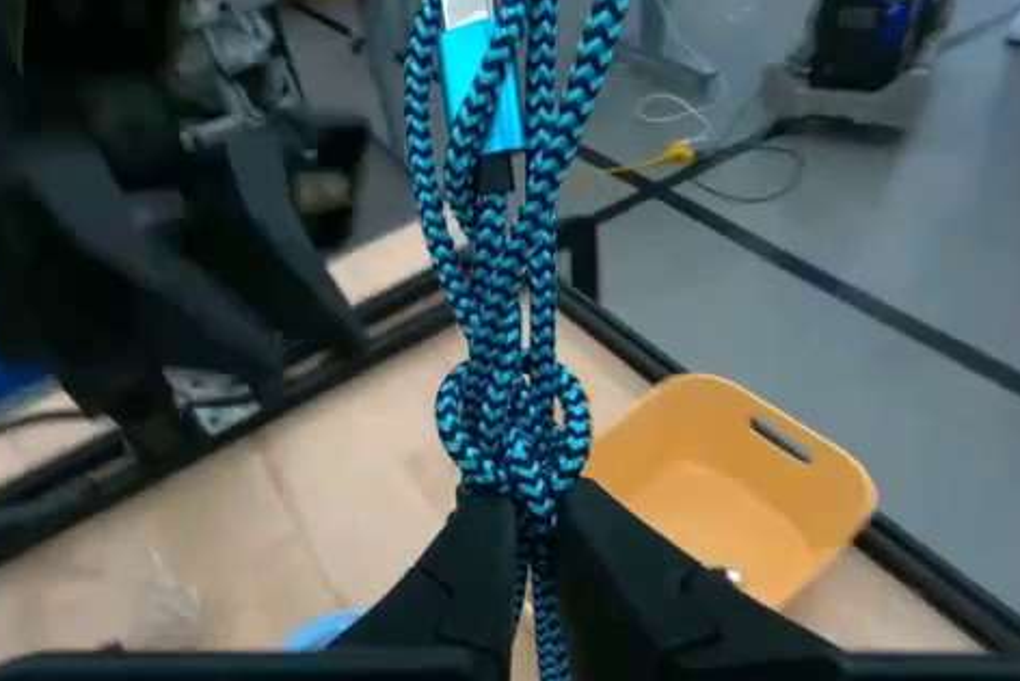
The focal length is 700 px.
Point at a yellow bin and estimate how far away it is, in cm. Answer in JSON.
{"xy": [731, 478], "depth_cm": 49.0}
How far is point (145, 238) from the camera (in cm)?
16.8
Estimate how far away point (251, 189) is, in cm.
19.6
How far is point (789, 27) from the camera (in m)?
3.056
